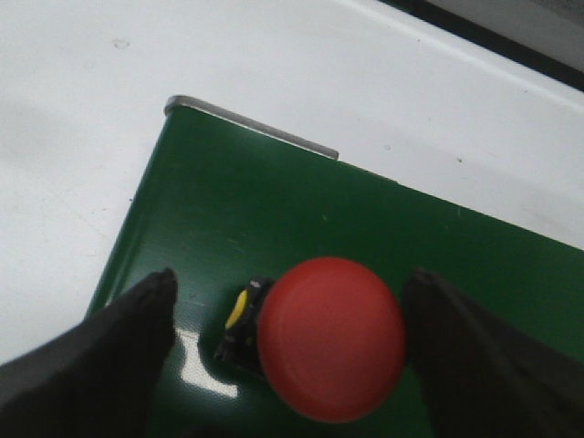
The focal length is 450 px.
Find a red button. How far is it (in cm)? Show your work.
Pixel: (331, 335)
Endpoints: (257, 339), (404, 339)
Apparent size = 404 - 257 = 147 px
Physical size: about 3.6 cm
Depth = focal length * physical size / apparent size = 450 * 3.6 / 147 = 11.0 cm
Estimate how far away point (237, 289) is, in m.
0.18
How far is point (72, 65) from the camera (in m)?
0.26
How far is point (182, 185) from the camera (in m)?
0.19
